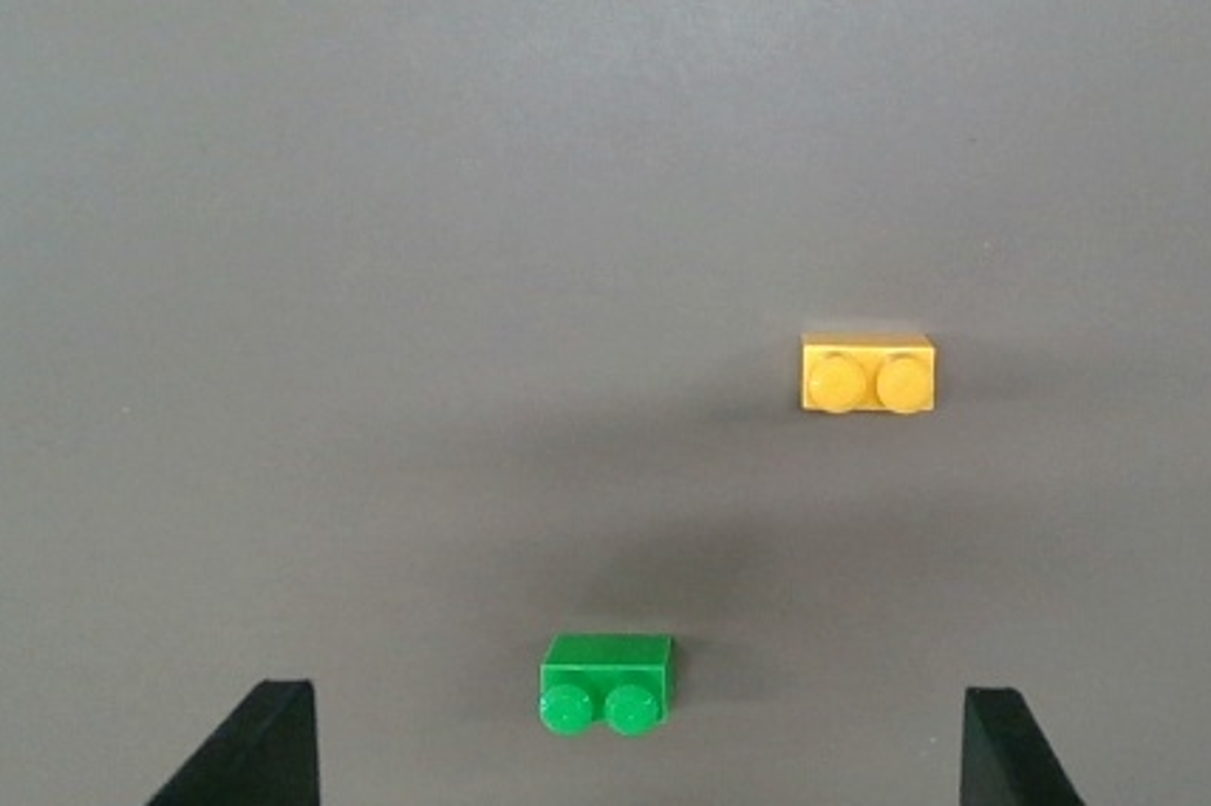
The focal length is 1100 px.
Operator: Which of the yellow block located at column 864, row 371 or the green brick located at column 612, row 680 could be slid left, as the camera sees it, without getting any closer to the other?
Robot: the green brick
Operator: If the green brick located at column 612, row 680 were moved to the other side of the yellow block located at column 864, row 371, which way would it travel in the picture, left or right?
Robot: right
